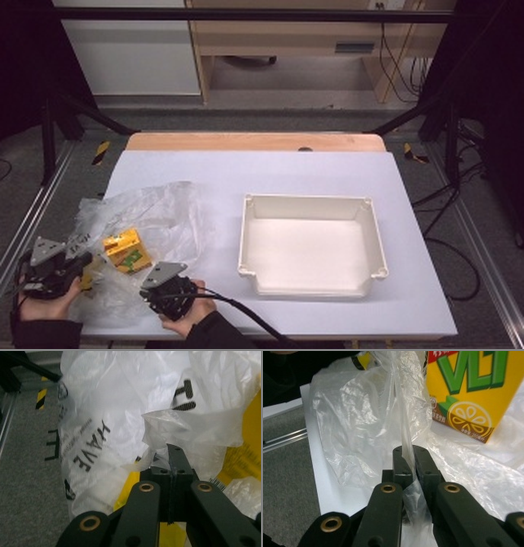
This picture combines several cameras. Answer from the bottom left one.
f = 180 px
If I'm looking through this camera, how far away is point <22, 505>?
Point <22, 505> sits about 83.9 centimetres away.
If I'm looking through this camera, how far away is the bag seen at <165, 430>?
The bag seen at <165, 430> sits about 10.4 centimetres away.
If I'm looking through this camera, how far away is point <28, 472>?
Point <28, 472> sits about 92.6 centimetres away.
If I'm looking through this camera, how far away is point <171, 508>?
Point <171, 508> sits about 7.9 centimetres away.
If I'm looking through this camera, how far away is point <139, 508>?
Point <139, 508> sits about 6.0 centimetres away.
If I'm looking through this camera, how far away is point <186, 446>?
Point <186, 446> sits about 10.0 centimetres away.
